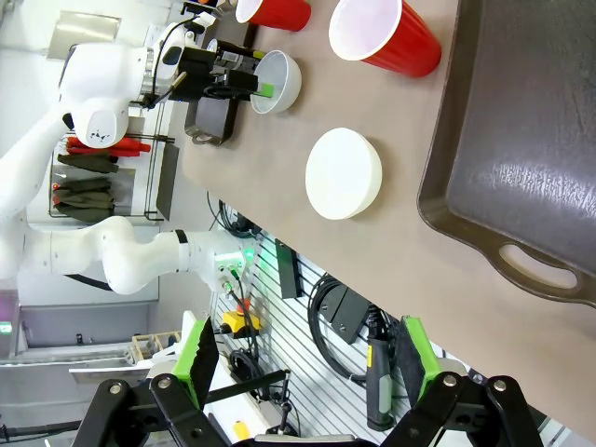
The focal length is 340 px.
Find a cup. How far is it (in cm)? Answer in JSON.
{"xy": [284, 14], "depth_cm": 48.1}
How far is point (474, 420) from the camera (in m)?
0.08
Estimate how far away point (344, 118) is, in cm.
46.1
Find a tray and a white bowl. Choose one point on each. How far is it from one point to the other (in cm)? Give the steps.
Tray: pixel (509, 179), depth ≈ 28.1 cm
White bowl: pixel (345, 171), depth ≈ 39.5 cm
Difference in the image plane ≈ 15.1 cm
Depth difference = 39.5 − 28.1 = 11.4 cm
Straight-line distance = √(difference in the image plane² + depth difference²) = √(15.1² + 11.4²) = 18.9 cm
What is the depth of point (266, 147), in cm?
61.5
